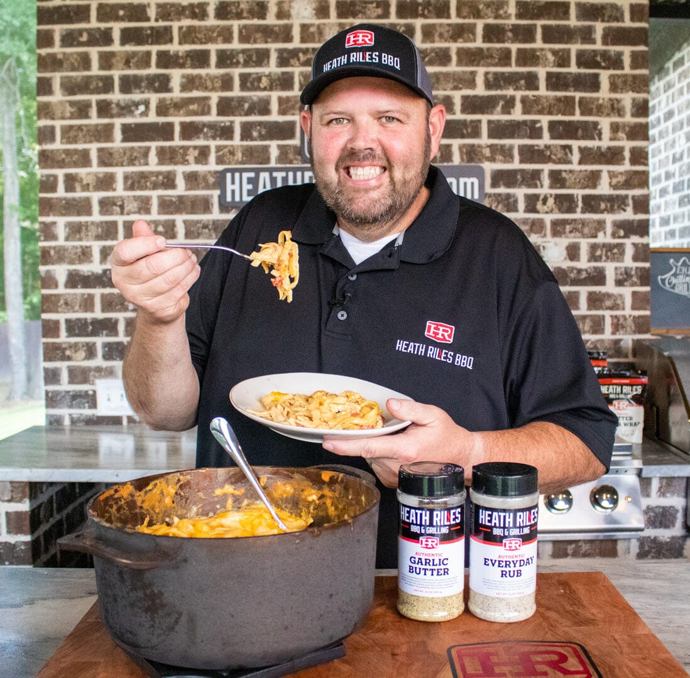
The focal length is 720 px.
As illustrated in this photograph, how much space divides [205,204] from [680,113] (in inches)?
79.8

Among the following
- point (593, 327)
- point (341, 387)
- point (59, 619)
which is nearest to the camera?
point (59, 619)

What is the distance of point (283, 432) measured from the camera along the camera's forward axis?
1316 millimetres

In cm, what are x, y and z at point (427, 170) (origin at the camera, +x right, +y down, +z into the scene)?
(20, -41, 175)

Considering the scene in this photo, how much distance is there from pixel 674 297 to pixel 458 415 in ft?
5.98

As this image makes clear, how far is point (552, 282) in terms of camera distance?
1674mm

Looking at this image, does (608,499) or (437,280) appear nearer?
(437,280)

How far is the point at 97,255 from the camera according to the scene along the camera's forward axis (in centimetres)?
290

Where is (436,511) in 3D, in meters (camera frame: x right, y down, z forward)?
(0.13, 0.24, 1.00)

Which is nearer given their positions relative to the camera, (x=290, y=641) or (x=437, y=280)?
(x=290, y=641)

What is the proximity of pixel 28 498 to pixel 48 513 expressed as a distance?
0.17 m

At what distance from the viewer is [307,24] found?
2.83 meters

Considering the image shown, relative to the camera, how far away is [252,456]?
1.70 metres

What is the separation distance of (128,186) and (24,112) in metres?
0.59

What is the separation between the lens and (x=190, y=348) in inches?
71.2

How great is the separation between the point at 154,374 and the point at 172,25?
181 cm

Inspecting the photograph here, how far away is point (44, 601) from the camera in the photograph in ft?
4.26

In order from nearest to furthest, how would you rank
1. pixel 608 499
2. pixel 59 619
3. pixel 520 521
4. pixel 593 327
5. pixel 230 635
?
pixel 230 635
pixel 520 521
pixel 59 619
pixel 608 499
pixel 593 327

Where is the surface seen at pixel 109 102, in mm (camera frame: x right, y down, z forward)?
(-942, -947, 2881)

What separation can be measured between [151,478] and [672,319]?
253cm

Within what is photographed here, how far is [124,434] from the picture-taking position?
283cm

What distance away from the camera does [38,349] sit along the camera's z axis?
3.02 metres
